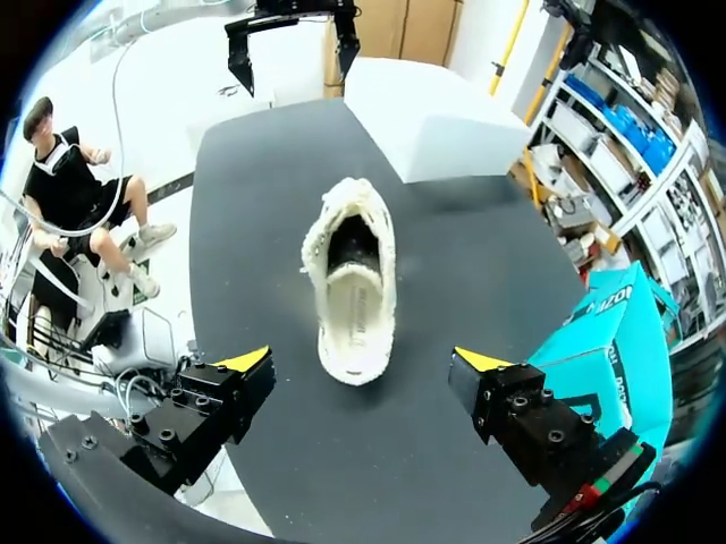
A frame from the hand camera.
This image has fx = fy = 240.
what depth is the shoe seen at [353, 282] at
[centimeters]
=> 23.5 cm.
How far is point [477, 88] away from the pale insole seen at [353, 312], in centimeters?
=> 61.9 cm.
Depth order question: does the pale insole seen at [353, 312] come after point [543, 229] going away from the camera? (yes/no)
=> No.
